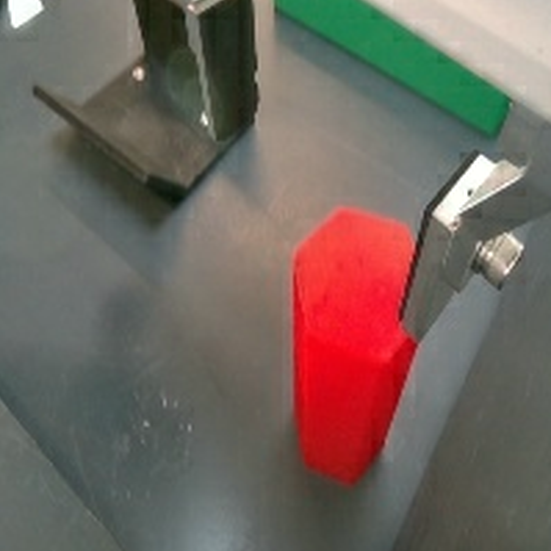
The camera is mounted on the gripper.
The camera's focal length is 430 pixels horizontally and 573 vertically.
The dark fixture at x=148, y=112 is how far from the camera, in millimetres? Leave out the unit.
351
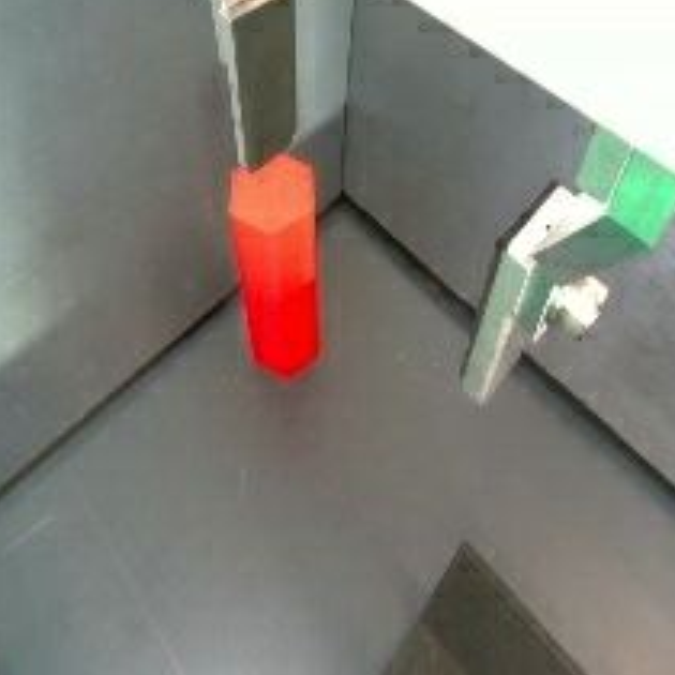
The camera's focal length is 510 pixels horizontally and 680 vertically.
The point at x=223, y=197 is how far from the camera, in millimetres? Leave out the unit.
358
